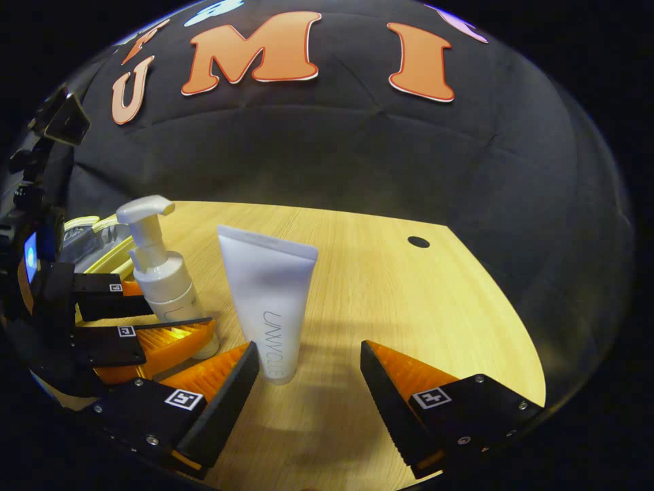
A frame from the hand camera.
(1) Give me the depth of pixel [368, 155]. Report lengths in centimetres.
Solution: About 46.4 cm
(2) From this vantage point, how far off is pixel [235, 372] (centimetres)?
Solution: About 9.5 cm
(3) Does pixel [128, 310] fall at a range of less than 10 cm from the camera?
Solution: No
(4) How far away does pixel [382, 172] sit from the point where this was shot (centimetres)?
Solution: About 48.8 cm
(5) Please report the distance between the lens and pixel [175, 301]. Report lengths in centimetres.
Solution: About 13.3 cm
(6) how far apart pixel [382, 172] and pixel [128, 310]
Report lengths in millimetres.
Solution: About 551 mm
